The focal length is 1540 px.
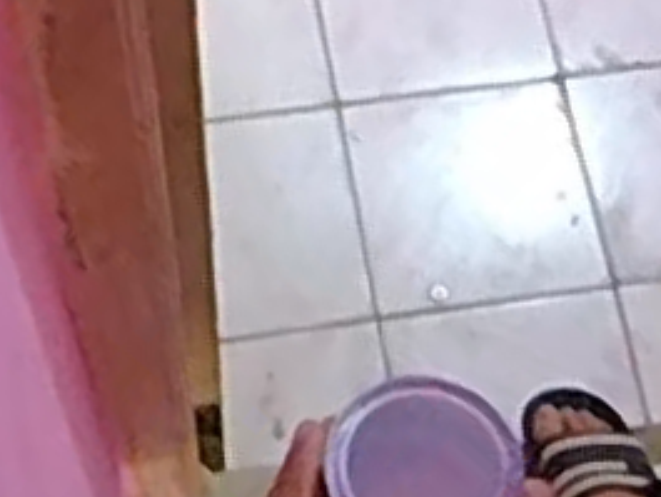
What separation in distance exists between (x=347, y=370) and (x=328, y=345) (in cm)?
4.0

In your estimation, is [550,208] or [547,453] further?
[550,208]

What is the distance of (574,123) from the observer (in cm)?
206.5

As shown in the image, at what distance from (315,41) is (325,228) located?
280mm

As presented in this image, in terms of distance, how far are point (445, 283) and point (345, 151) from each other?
225 millimetres

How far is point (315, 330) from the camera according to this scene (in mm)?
1920

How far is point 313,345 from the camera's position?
1.915 meters

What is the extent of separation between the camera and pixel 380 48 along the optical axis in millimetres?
2107

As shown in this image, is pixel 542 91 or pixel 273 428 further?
pixel 542 91

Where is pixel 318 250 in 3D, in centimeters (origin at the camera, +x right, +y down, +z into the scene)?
(-1.6, 0.3, 197.0)

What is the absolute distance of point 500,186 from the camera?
80.06 inches

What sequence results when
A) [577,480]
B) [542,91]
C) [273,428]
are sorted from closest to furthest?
[577,480] < [273,428] < [542,91]

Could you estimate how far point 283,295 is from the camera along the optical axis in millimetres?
1938

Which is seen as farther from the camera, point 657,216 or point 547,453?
point 657,216

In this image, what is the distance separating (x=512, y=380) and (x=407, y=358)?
138mm

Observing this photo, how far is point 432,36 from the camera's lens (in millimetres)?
2123

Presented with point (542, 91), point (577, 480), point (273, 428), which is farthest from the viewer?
point (542, 91)

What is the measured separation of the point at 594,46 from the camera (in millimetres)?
2108

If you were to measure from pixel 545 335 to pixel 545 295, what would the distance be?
0.052 metres

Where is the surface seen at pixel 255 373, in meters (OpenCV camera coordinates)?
(-0.092, 0.154, 1.899)

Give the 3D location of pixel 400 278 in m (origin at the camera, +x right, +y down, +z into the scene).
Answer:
(0.089, 0.038, 1.965)

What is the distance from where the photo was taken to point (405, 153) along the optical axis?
6.725 feet

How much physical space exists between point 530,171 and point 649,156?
0.519 ft
